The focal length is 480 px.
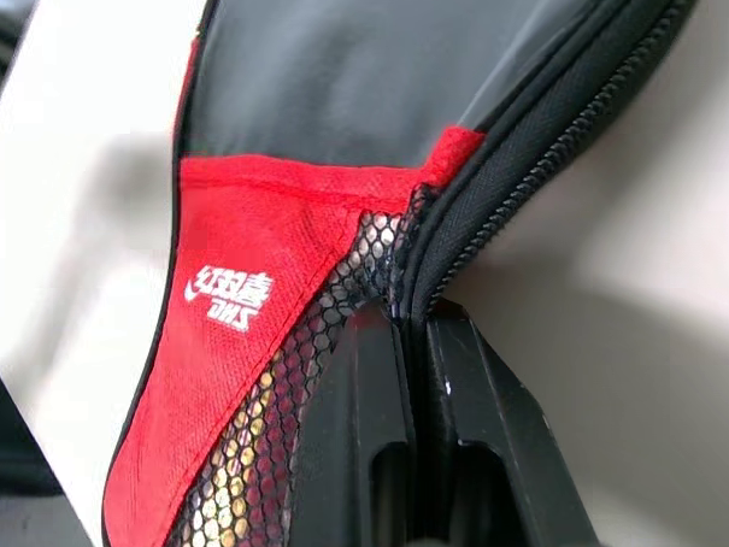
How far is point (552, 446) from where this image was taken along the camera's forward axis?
0.203 ft

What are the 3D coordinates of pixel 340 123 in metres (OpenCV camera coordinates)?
(-0.007, -0.041, 0.129)

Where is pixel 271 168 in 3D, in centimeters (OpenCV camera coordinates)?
(-2.7, -3.0, 13.5)

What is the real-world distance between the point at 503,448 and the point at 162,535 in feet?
0.32

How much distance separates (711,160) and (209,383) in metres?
0.12

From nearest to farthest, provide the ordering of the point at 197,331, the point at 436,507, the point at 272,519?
the point at 436,507, the point at 272,519, the point at 197,331

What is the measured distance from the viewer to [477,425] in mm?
63

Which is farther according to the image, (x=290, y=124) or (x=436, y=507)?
(x=290, y=124)

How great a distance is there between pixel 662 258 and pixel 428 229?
46 millimetres

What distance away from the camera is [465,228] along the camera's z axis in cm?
7.7

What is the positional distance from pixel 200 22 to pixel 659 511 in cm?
25.1

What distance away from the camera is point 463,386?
0.07 meters

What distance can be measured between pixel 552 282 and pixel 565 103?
0.04m

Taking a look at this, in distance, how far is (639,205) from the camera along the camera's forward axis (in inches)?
3.59

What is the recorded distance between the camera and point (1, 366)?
31.0 cm

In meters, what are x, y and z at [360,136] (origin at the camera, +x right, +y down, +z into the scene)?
(-0.001, -0.036, 0.123)

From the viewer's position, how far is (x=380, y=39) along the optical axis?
0.12 m

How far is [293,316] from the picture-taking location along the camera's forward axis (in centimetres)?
11.0

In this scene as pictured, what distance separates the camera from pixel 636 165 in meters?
0.09

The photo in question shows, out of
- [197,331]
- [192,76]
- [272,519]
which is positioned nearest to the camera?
[272,519]

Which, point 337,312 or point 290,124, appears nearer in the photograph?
point 337,312

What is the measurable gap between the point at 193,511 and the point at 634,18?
13.2cm

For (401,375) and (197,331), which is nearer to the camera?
(401,375)
